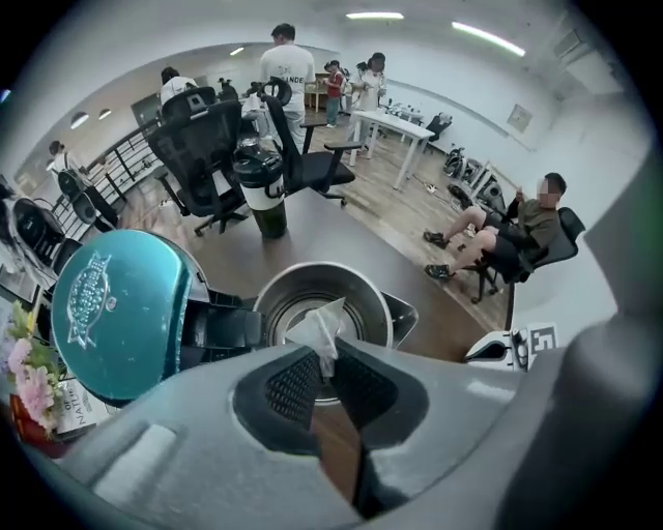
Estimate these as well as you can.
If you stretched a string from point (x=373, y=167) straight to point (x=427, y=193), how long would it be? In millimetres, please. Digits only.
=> 899
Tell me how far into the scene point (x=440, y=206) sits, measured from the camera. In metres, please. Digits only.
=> 1.808
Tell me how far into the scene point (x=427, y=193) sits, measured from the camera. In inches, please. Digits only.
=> 76.2
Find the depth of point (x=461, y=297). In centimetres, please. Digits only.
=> 115.0
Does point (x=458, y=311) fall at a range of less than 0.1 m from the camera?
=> no
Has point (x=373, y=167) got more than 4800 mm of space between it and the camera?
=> no
